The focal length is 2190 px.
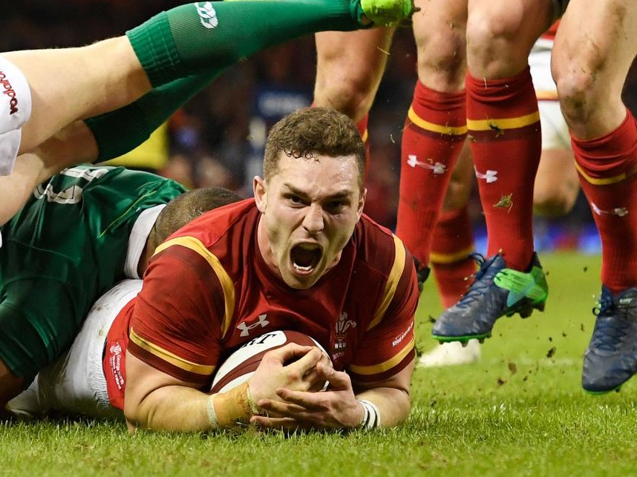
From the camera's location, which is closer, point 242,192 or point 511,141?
point 511,141

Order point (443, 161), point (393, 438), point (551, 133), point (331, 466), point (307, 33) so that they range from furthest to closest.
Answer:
point (551, 133) → point (443, 161) → point (307, 33) → point (393, 438) → point (331, 466)

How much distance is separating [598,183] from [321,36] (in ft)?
5.74

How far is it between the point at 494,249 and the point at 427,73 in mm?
964

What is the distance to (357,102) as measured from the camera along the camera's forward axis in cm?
927

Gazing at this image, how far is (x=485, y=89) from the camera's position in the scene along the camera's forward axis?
8223mm

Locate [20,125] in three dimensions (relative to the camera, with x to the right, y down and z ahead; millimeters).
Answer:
(-887, -336, 6522)

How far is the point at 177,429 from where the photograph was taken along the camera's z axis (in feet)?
19.6

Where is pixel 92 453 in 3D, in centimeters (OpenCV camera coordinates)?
(-57, 54, 550)

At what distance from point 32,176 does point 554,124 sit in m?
5.62

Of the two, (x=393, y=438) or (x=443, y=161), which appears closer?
(x=393, y=438)

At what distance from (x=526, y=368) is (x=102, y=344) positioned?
438 cm

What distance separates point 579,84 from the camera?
7.74 m

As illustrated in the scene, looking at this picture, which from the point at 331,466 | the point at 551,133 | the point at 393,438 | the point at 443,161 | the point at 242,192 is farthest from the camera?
the point at 242,192

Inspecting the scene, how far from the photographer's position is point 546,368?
11.0 m

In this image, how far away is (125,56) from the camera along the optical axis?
7.08 metres

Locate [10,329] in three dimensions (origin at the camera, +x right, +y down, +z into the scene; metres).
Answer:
(-0.97, 0.29, 6.91)

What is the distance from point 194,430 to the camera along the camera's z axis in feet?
19.6

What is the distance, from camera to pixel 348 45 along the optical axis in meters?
9.17

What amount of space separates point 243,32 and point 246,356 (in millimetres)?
1397

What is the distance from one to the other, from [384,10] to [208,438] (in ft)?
6.52

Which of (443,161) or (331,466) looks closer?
(331,466)

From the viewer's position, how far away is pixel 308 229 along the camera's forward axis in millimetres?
5883
